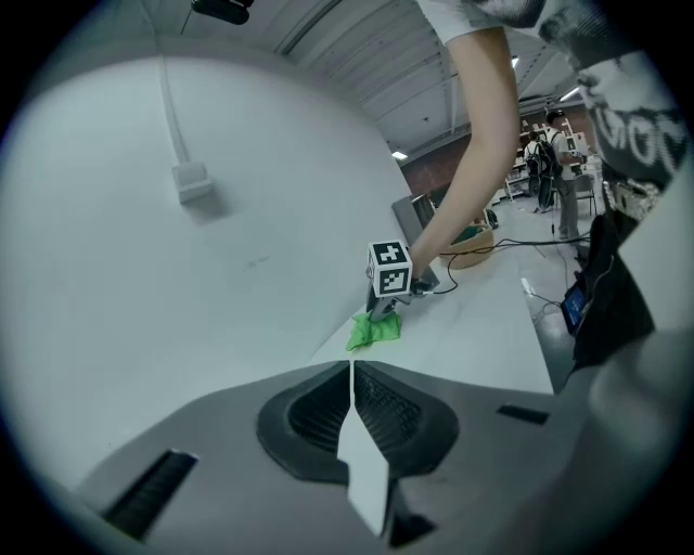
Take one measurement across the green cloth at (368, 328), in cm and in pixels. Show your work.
Real size: about 12.8 cm
Opposite edges: (351, 333), (399, 321)
Size in pixels = sqrt((399 - 351)^2 + (333 - 321)^2) = 49 px
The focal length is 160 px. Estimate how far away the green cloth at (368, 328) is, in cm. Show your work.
Distance = focal length * real size / size in pixels = 160 * 12.8 / 49 = 41.8 cm
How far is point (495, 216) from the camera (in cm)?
240.6
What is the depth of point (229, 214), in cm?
35.4
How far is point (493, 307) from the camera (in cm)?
28.8
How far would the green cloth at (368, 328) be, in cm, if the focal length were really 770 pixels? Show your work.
Distance = focal length * real size / size in pixels = 770 * 12.8 / 49 = 201.1 cm
